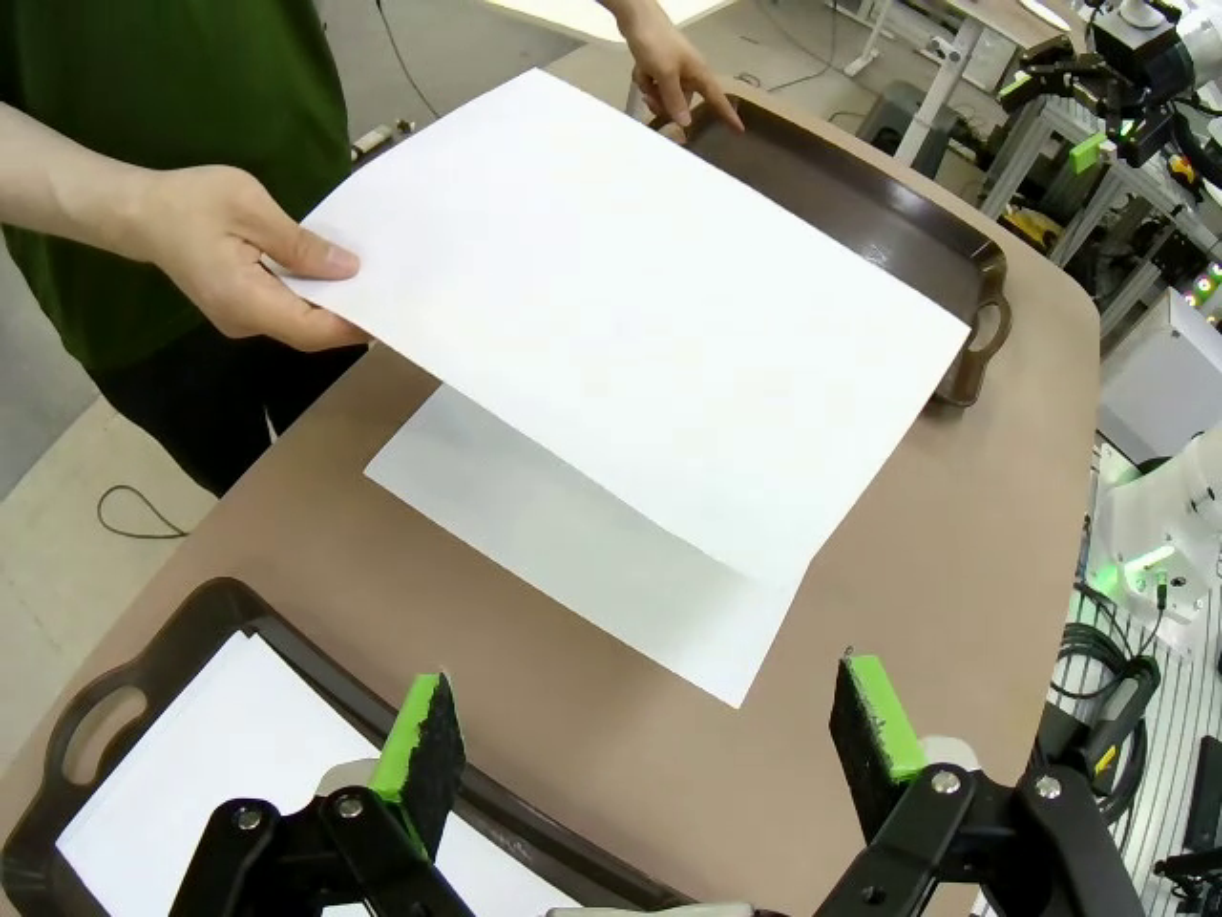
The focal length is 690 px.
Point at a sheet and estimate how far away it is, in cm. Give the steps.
Pixel: (485, 482)
Opposite edges: (392, 441), (770, 642)
Span in the image = sqrt((770 - 392)**2 + (642 - 441)**2) = 428 px
Real span ~ 29.4 cm
Distance = focal length * real span / span in the image = 690 * 29.4 / 428 = 47.4 cm
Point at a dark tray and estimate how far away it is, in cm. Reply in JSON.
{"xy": [214, 619], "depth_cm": 37.0}
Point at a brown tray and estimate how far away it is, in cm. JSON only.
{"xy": [812, 176], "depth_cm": 70.6}
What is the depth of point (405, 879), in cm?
8.2
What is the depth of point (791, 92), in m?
2.464
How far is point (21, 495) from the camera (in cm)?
124.4
